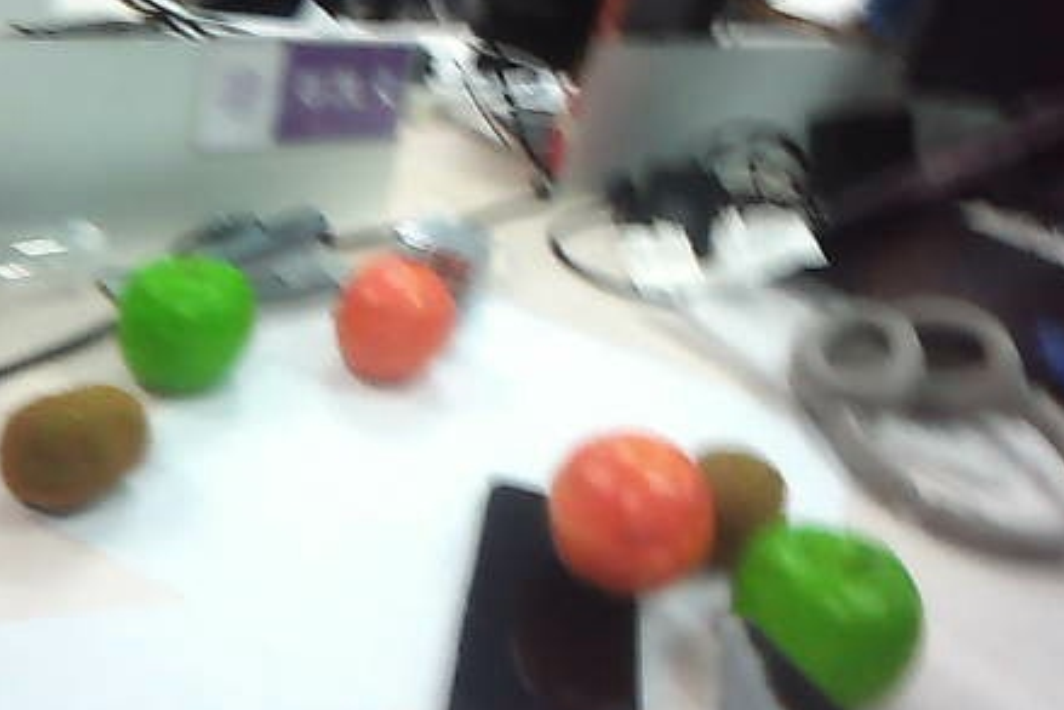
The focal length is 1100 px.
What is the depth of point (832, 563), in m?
0.477
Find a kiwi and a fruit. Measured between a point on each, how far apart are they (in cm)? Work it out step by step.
Kiwi: pixel (69, 444), depth ~ 50.4 cm
Fruit: pixel (832, 597), depth ~ 46.1 cm
Gap in the image plane ~ 33.5 cm
Depth gap = 50.4 - 46.1 = 4.3 cm
Distance = sqrt(gap in the image plane**2 + depth gap**2) = sqrt(33.5**2 + 4.3**2) = 33.8 cm
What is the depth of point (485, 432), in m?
0.650
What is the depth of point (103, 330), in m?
0.677
